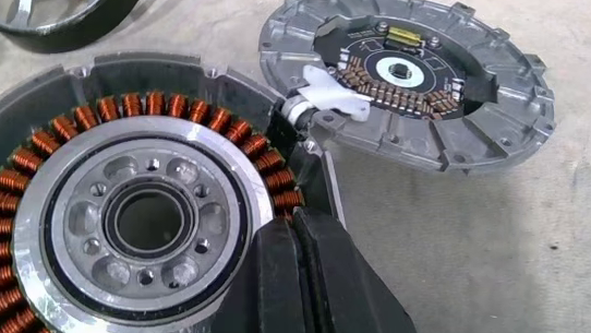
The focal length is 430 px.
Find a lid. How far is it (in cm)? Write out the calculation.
Position in the image: (457, 98)
Edge pixels: (260, 38), (553, 116)
Apparent size = sqrt((553 - 260)^2 + (116 - 38)^2) = 303 px
Physical size: about 8.8 cm
Distance from the camera = focal length * physical size / apparent size = 430 * 8.8 / 303 = 12.5 cm
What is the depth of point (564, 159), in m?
0.12
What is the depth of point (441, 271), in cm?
11.1
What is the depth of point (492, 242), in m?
0.11
